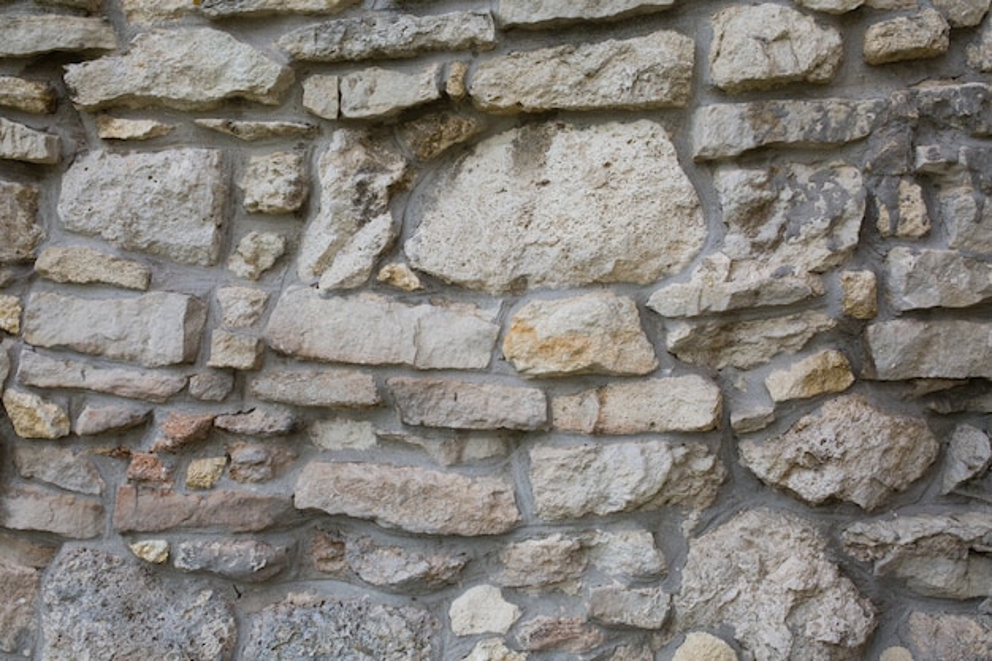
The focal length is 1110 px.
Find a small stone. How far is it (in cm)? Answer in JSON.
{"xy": [907, 38], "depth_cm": 172.2}
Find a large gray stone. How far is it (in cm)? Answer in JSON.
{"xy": [561, 210], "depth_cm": 181.1}
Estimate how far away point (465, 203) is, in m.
1.851
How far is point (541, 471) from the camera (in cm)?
179.1
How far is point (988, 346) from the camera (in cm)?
172.6
